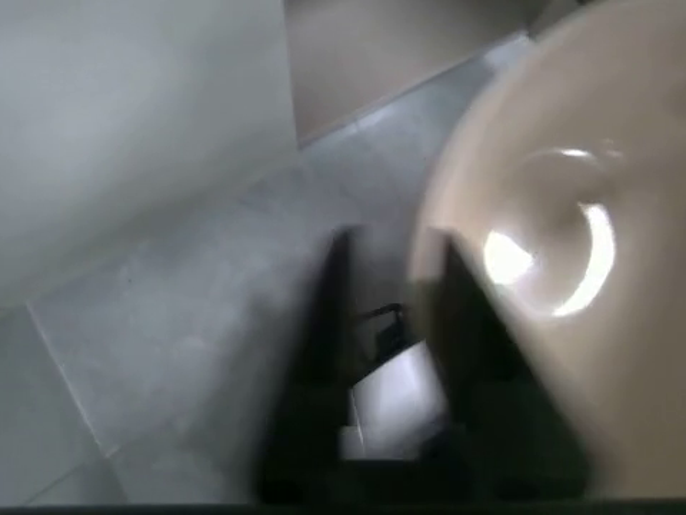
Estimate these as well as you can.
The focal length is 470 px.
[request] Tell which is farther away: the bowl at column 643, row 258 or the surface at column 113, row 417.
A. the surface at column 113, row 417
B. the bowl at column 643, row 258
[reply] A. the surface at column 113, row 417
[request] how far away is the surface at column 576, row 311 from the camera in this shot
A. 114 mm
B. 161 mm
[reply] B. 161 mm
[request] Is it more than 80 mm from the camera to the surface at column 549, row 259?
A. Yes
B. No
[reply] A. Yes
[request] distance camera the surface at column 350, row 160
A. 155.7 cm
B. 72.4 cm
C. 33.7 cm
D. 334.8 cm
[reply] B. 72.4 cm
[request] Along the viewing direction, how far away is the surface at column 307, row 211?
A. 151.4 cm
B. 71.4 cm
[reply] B. 71.4 cm
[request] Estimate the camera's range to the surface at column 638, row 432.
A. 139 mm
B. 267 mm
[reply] A. 139 mm
